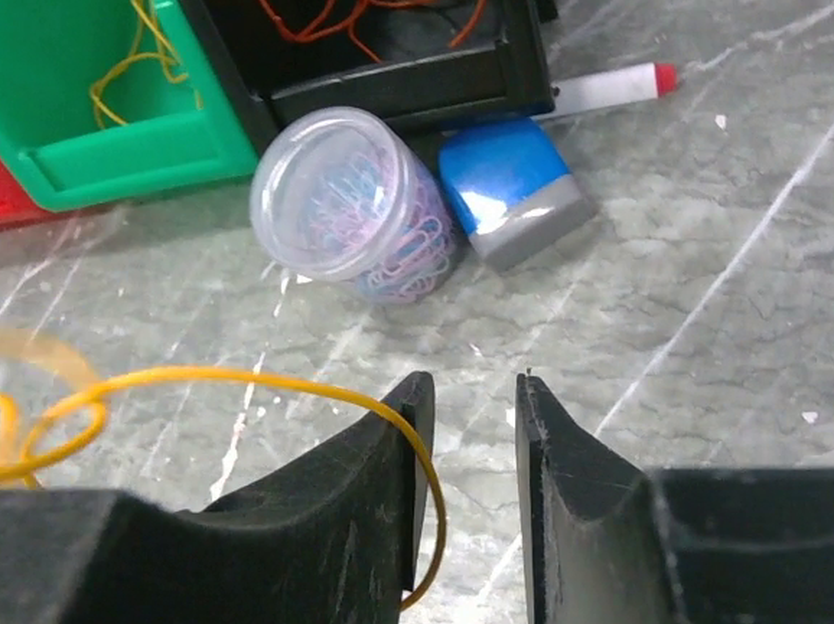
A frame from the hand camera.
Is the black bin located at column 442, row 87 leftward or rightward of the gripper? Left.
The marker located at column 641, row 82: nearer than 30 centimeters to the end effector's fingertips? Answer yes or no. Yes.
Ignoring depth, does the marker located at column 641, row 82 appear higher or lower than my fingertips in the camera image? Higher.
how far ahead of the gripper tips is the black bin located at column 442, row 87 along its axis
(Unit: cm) 12.3 centimeters.
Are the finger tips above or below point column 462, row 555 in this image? Above.
